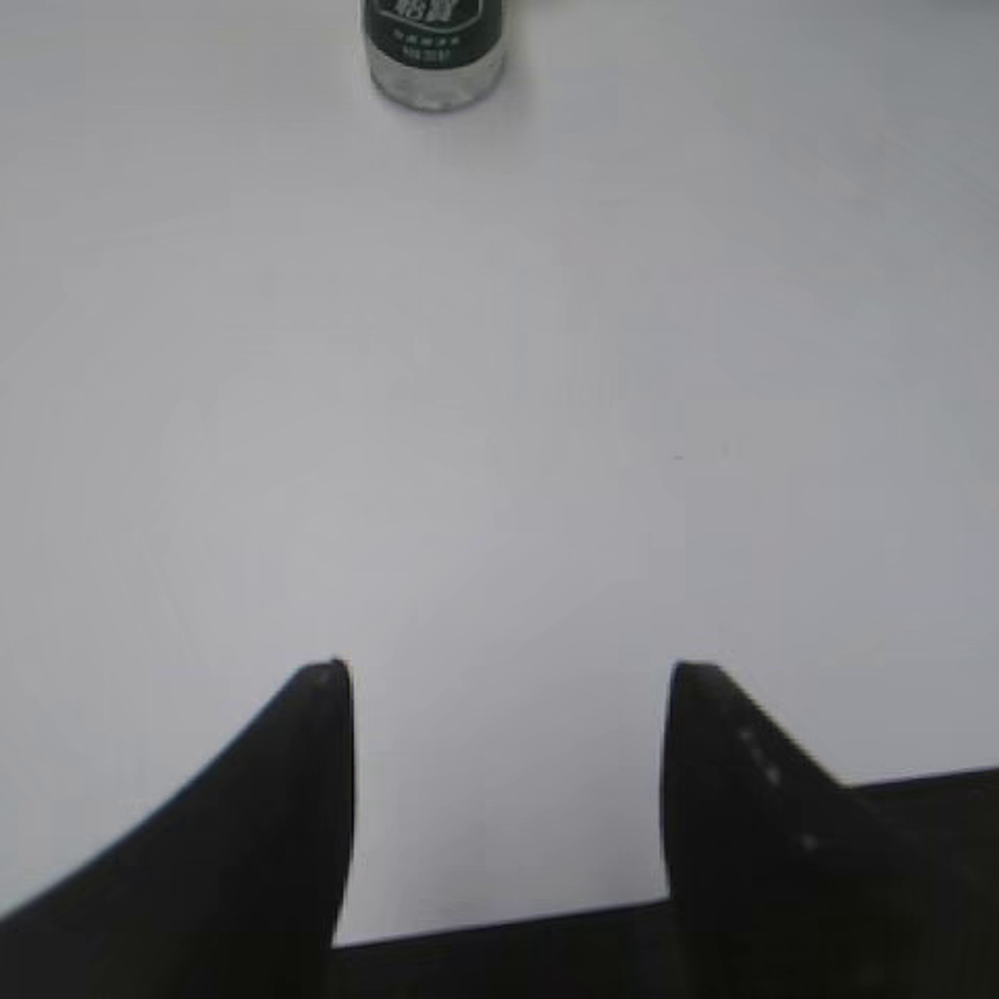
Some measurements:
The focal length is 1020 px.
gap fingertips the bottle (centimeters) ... 34
